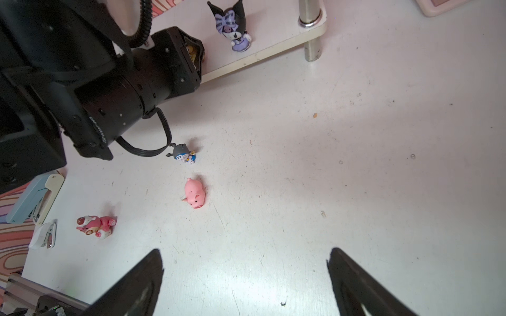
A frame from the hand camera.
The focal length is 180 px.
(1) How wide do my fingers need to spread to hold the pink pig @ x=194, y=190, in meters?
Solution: 0.035 meters.
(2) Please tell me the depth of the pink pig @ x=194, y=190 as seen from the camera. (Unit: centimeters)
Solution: 30.7 centimeters.
